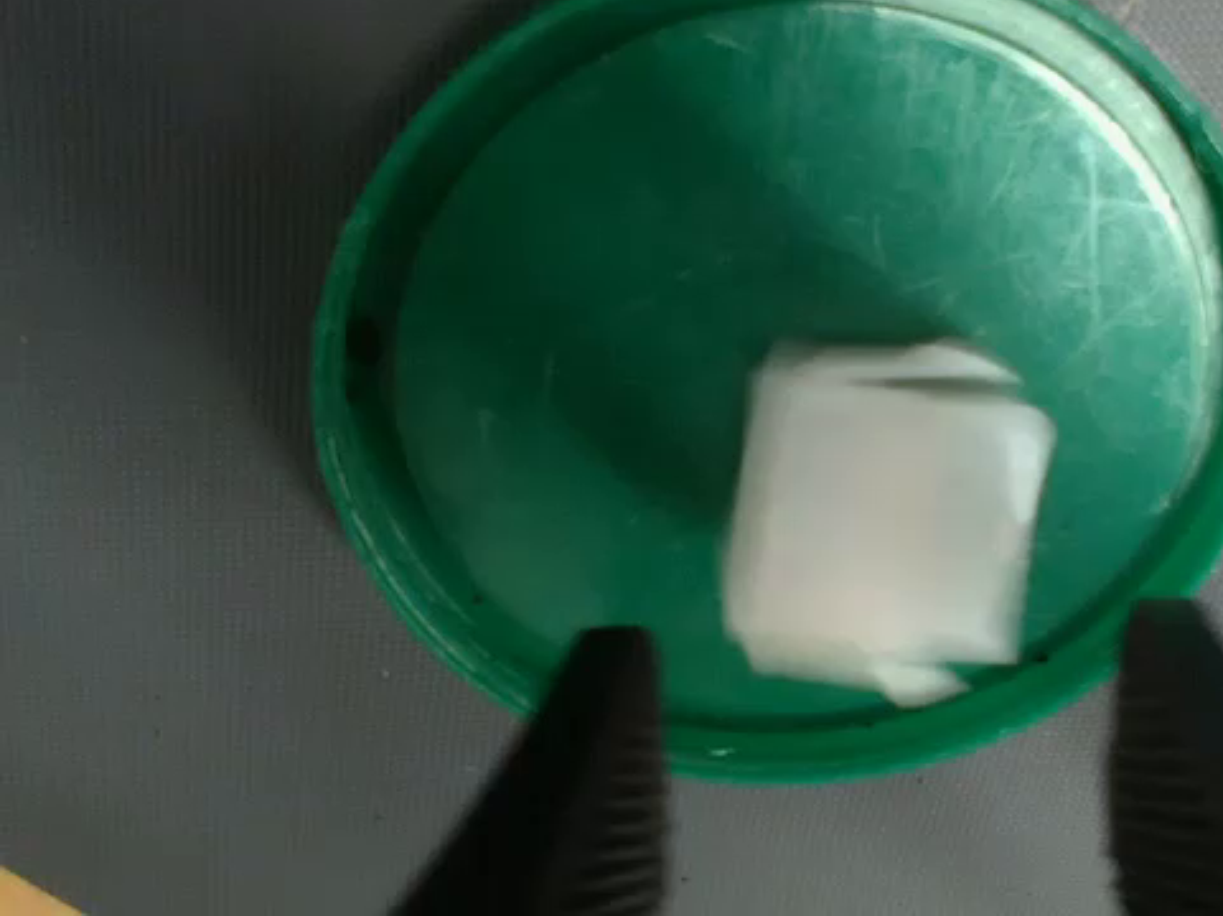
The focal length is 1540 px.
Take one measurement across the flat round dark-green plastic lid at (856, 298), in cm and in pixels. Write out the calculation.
Actual size ≈ 8.8 cm
Endpoints: (473, 682), (1122, 33)
Size in pixels = sqrt((1122 - 473)^2 + (682 - 33)^2) = 918 px
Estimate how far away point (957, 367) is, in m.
0.142
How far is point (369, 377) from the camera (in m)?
0.139
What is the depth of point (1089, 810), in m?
0.177
